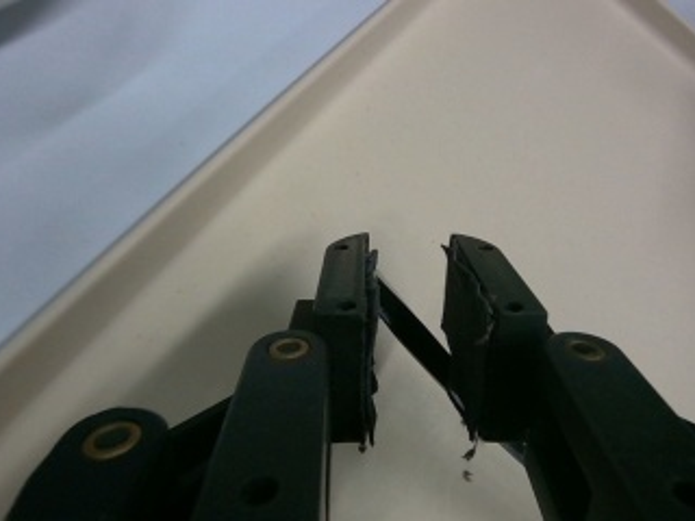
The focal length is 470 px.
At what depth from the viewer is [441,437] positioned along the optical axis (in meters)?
0.119

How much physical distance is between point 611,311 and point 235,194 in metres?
0.130

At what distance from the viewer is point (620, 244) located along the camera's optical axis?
17.5cm

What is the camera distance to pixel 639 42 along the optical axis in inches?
9.75

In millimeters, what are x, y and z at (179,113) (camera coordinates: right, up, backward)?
(-47, 41, -132)

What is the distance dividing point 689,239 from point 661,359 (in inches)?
2.57

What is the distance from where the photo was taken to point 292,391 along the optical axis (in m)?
0.061

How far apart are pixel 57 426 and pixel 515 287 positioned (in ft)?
0.293

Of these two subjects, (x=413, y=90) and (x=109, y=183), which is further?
(x=413, y=90)

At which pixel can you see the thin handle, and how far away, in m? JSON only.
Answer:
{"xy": [415, 335], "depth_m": 0.108}

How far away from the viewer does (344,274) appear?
85mm

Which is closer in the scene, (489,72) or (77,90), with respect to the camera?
(77,90)

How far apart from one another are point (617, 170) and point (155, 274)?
7.23 inches

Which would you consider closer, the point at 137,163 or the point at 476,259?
the point at 476,259

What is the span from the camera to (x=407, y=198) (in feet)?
0.478

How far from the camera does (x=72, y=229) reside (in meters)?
0.110

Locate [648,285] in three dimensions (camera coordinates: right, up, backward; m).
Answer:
(0.113, -0.009, -0.172)

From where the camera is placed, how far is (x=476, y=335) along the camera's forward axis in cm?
7.9
